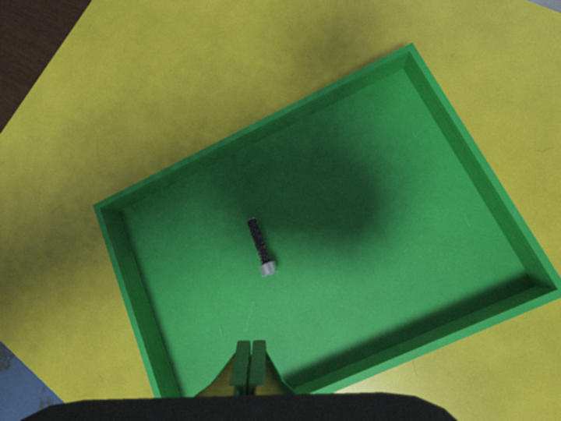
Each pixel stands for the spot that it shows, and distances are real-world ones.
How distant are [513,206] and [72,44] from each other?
0.39 meters

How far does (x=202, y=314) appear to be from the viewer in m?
0.24

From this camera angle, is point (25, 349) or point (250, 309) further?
point (25, 349)

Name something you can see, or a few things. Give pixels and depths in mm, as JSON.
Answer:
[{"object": "bolt", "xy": [261, 249], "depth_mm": 231}, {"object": "tray", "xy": [339, 235], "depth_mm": 232}]

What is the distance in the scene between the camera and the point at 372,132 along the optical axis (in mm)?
239

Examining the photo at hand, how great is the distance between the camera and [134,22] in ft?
0.97

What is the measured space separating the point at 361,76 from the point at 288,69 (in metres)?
0.07

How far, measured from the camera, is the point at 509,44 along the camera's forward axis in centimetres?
23.5

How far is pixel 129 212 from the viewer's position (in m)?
0.26

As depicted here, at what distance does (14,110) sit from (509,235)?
1.97 meters

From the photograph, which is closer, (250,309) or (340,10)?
(250,309)

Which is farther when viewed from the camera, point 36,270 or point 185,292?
point 36,270

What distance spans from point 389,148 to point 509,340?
14.9 centimetres

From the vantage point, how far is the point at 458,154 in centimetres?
22.3

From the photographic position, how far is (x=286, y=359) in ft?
0.74

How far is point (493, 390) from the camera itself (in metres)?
0.20

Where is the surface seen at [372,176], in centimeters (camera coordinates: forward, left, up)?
(23.4, -6.8, 2.5)

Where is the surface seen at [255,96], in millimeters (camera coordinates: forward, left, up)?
(264, 21, 94)
